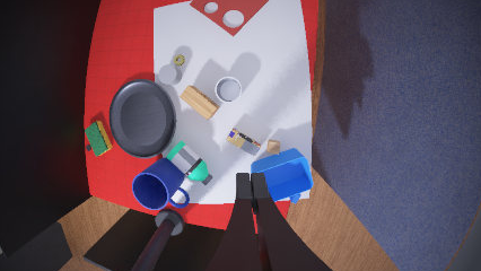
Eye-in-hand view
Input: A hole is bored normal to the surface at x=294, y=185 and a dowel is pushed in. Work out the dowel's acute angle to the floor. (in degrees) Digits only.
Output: 1
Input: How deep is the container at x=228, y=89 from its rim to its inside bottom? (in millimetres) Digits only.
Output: 49
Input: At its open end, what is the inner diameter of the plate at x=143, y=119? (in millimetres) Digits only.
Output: 206
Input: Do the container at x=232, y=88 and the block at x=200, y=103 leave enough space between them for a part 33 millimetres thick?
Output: no
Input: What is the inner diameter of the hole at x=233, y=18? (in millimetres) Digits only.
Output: 54
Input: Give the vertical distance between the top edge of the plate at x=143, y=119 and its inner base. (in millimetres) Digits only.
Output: 13
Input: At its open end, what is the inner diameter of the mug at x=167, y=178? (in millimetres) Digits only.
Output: 88
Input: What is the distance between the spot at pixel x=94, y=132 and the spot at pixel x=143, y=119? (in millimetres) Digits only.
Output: 174
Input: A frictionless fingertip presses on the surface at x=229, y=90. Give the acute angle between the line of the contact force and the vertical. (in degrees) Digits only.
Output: 0
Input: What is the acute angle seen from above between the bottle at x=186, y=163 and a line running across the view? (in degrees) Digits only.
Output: 43
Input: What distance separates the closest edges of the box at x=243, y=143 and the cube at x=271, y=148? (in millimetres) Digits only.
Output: 18
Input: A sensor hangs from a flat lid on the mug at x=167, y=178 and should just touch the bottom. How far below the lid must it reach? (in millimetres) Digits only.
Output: 116
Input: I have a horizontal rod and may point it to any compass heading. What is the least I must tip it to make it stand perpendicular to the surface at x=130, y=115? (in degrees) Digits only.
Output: 90
